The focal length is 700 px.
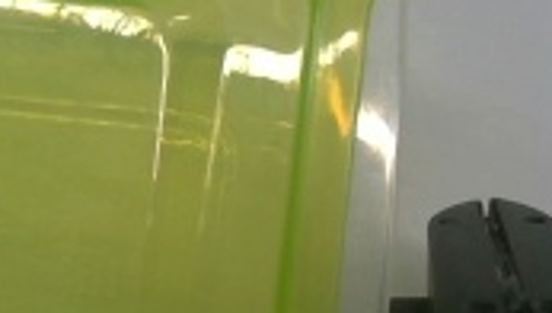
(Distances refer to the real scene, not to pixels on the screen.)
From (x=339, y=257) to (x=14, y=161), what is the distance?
0.226 ft

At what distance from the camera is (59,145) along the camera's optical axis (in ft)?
0.50

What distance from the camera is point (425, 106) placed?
0.14 m

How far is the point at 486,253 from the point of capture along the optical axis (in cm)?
8.8

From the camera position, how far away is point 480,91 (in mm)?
138

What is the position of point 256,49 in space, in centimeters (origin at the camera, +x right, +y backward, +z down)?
(-0.3, -14.9, -2.2)

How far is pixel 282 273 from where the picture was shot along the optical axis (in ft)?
0.46

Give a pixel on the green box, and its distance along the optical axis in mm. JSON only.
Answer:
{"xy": [52, 206], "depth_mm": 150}

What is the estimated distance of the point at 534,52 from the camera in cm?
13.7

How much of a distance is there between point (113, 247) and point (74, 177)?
0.02 metres

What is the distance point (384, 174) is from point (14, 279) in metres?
0.08

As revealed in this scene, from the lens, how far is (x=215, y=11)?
0.15 m

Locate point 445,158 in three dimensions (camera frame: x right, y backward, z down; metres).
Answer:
(0.034, -0.137, 0.000)

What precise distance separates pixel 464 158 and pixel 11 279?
9.3 cm

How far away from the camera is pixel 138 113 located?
15.1cm
